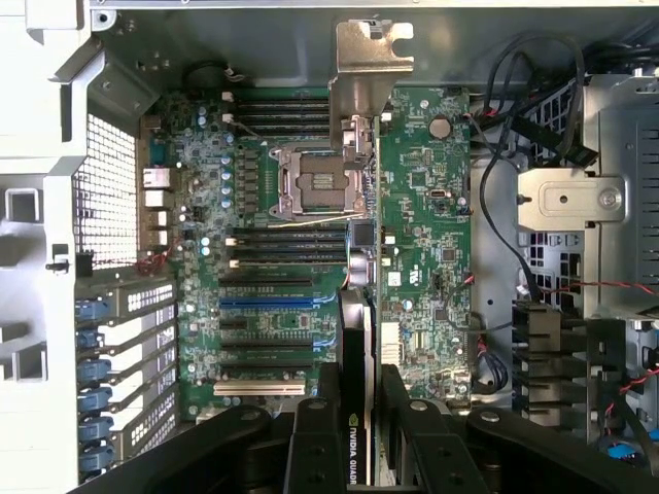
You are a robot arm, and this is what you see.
From the camera, how far is the gpu at (356, 328)? Use millimetres.
Answer: Somewhere near 141 mm.
Straight-line distance, pixel (504, 442) to the gpu at (356, 328)? Use millimetres.
Answer: About 59 mm.
is the camera less than 41 mm away from pixel (504, 442)
(Y/N)
Answer: N.
Please tell me the depth of pixel (487, 62) as seen from the camera. Use millimetres.
Answer: About 339 mm from the camera.
distance from camera to pixel (428, 464)? Use millimetres.
Answer: Maybe 81 mm.
